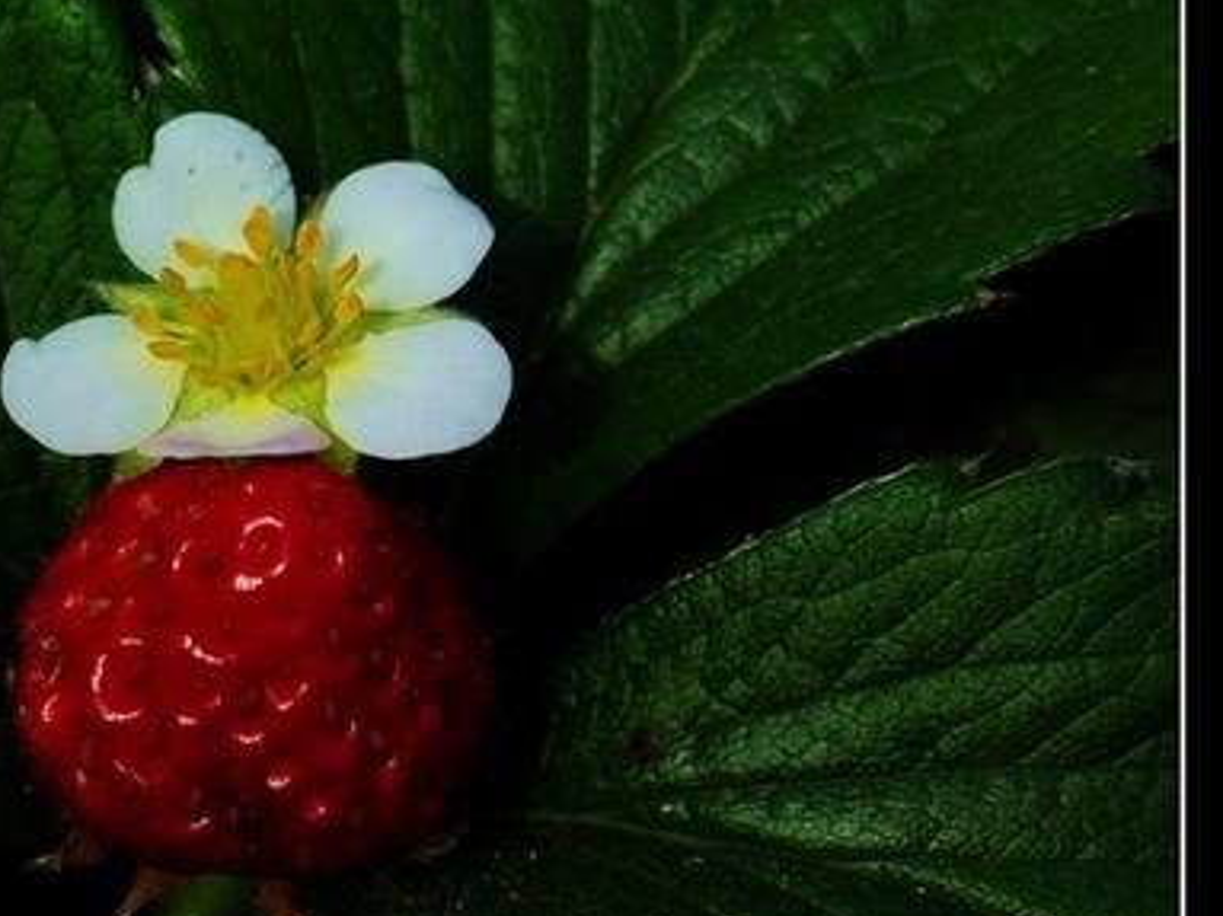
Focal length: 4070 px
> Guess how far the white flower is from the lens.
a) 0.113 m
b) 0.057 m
a) 0.113 m
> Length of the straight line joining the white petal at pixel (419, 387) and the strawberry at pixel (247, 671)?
0.009 m
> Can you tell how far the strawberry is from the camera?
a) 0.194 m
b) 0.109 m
b) 0.109 m
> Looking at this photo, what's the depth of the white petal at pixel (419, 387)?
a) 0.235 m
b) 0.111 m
b) 0.111 m
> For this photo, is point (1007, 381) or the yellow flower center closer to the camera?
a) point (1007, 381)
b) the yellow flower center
b) the yellow flower center
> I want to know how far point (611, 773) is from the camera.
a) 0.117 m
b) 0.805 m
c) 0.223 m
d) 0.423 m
a) 0.117 m
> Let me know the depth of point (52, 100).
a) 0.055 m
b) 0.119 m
b) 0.119 m
